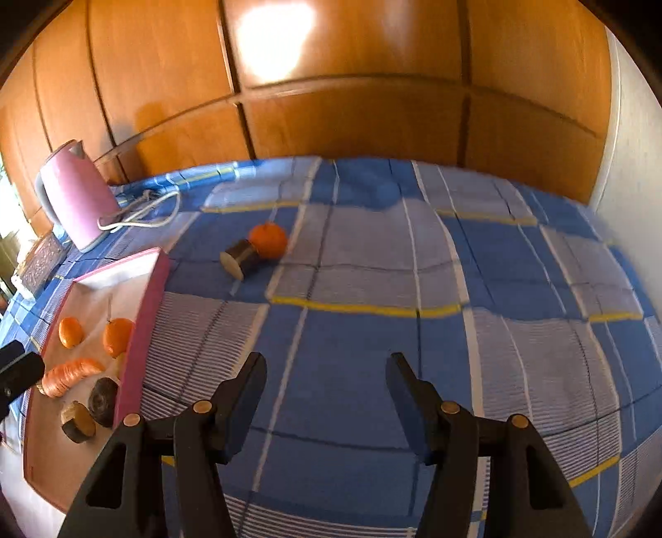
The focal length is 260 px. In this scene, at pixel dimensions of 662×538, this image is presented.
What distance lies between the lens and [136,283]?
0.255m

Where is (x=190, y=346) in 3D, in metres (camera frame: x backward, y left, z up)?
(-0.196, 0.118, -0.051)

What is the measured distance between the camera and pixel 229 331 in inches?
8.05

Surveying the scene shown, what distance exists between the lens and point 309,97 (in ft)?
1.113

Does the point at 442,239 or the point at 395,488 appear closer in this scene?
the point at 395,488

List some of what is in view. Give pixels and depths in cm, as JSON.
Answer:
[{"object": "orange", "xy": [268, 240], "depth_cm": 24.3}]

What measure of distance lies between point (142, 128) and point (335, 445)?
660 millimetres

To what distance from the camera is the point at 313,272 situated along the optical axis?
0.245m

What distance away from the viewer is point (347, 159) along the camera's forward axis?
15.62 inches

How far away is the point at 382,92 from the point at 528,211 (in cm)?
29.5

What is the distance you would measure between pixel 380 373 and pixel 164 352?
0.608 feet

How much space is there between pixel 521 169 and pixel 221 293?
0.549 meters

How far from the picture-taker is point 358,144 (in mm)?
393

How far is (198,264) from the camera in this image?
272 mm

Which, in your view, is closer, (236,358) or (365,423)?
(365,423)

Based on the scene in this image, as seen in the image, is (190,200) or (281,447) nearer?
(281,447)

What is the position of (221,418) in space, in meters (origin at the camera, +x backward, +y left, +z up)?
(-0.068, 0.033, -0.041)

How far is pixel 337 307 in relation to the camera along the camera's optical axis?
0.213 metres
